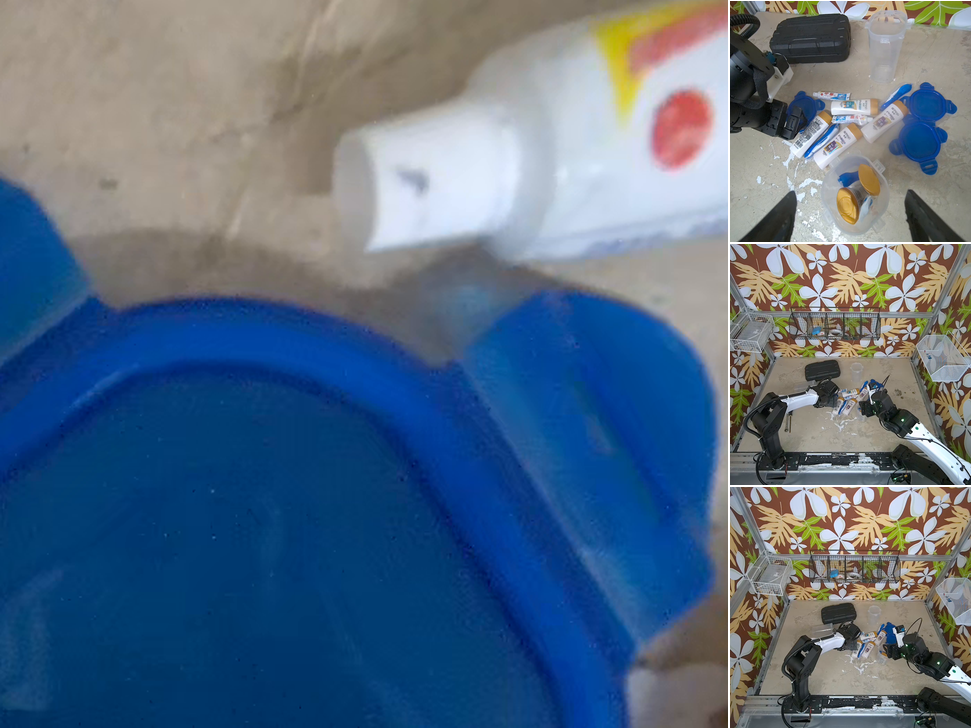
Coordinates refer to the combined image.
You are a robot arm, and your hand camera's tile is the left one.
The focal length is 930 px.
The point at [440, 575] lies at roughly 10.2 cm from the camera.
The point at [617, 294] lies at roughly 11.7 cm from the camera.
The point at [20, 323] lies at roughly 9.5 cm from the camera.
The point at [656, 416] lies at roughly 11.1 cm from the camera.
